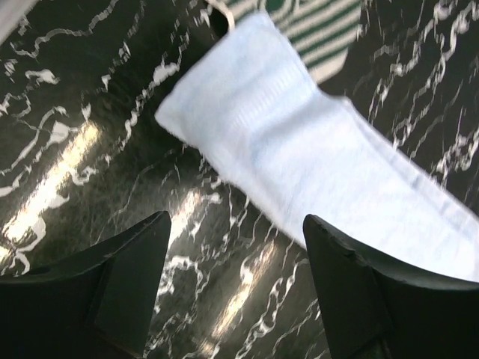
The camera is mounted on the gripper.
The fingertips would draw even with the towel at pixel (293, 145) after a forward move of 15.7 centimetres.
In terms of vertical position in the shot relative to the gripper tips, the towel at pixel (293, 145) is further up.
